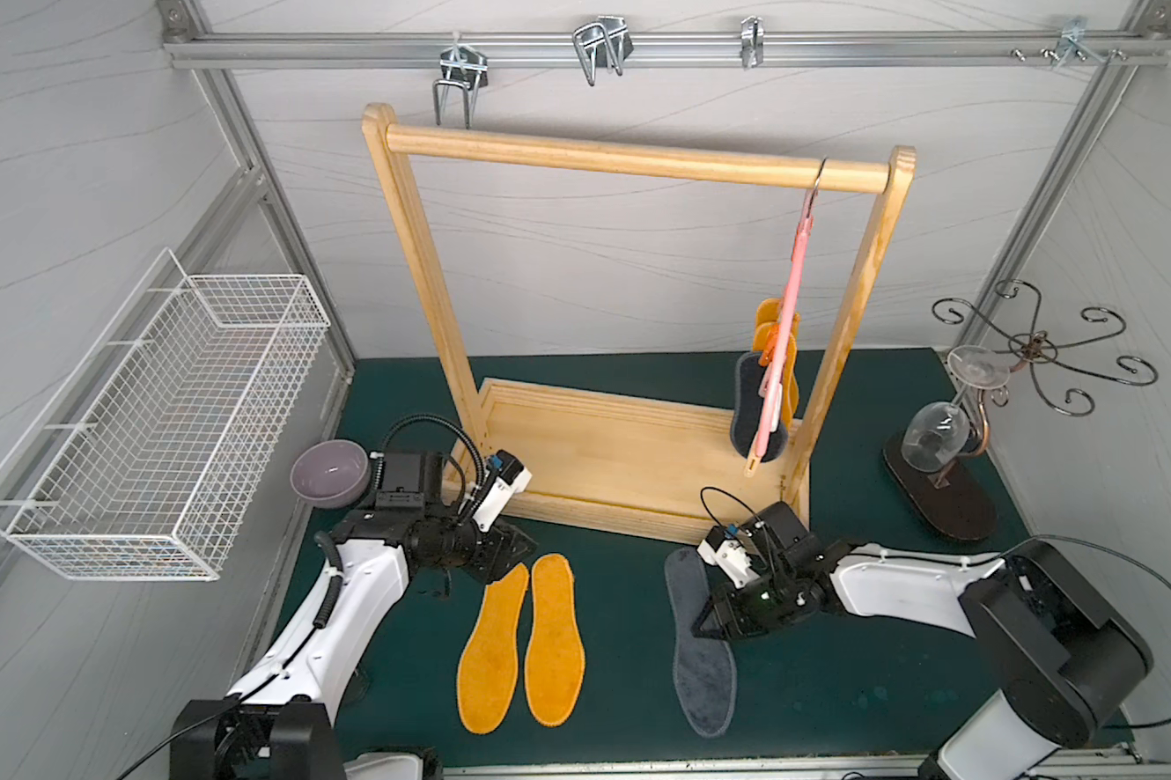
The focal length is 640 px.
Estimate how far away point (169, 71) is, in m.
0.794
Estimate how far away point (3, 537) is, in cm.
54.6
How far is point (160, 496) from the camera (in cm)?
66.8
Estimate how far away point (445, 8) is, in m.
0.805
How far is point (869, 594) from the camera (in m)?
0.640
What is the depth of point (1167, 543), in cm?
77.9
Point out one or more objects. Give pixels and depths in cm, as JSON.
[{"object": "aluminium top rail", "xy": [191, 41], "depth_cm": 78.5}, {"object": "metal glass holder stand", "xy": [958, 500], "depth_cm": 102.6}, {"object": "wine glass", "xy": [935, 438], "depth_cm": 87.0}, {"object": "white wire basket", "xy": [198, 423], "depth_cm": 72.6}, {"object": "purple bowl", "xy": [327, 474], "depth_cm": 102.5}]
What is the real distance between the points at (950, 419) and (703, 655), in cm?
44.4
